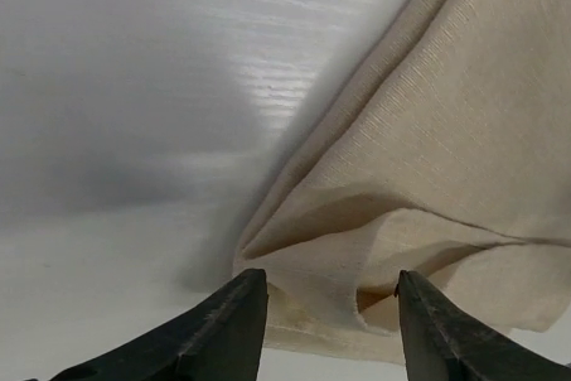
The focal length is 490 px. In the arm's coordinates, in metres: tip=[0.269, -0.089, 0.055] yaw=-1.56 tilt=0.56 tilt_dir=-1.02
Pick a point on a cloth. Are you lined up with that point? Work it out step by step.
Cloth: at (547, 81)
Where the gripper would land: (280, 211)
Gap right in the image ≈ 0.126 m
Gap up in the image ≈ 0.027 m
Image right, in the arm's axes = (cos(yaw), sin(yaw)) = (cos(-1.56), sin(-1.56)) = (0.011, -1.000)
Image up, in the arm's axes = (-sin(yaw), cos(yaw)) = (1.000, 0.011)
Move = gap right * image right + gap up * image up = 0.126 * (0.011, -1.000) + 0.027 * (1.000, 0.011) = (0.028, -0.126) m
Goal = tip + move = (0.269, -0.089) + (0.028, -0.126) = (0.297, -0.215) m
Distance to move = sqrt(0.028^2 + (-0.126)^2) = 0.129 m
Lined up (within 0.02 m)? 0.129 >= 0.02, so no
